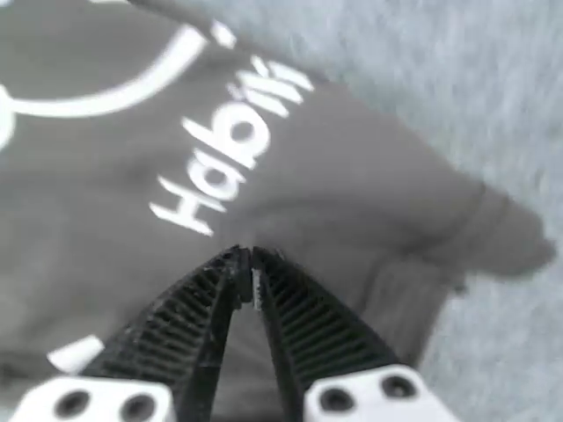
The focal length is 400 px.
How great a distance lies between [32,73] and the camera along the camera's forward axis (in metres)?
0.124

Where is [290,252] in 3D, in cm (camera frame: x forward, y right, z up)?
(14.8, 0.5, -1.7)

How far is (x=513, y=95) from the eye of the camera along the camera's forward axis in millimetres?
138

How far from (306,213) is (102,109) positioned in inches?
2.96

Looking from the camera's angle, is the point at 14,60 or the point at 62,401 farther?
the point at 14,60

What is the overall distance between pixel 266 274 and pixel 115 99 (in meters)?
0.073

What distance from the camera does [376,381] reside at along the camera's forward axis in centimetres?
7.6

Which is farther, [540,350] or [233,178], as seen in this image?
[540,350]

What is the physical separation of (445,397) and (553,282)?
2.76 inches

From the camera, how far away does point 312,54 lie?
5.14 inches

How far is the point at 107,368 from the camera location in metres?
0.082

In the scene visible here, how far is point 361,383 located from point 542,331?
14.0 cm

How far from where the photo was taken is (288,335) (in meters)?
0.094

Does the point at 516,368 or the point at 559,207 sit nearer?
the point at 559,207

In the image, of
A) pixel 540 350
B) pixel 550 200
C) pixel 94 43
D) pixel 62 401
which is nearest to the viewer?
pixel 62 401

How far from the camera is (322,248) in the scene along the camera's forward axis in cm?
14.6

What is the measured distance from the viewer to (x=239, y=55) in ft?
0.403

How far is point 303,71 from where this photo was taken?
131mm

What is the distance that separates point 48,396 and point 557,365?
0.204m

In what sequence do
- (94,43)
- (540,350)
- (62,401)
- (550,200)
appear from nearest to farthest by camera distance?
(62,401), (94,43), (550,200), (540,350)

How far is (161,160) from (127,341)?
0.212 feet

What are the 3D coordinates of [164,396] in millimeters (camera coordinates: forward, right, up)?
(73, -20, -34)

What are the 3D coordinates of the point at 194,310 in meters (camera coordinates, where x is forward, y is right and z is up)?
(0.102, -0.021, -0.027)
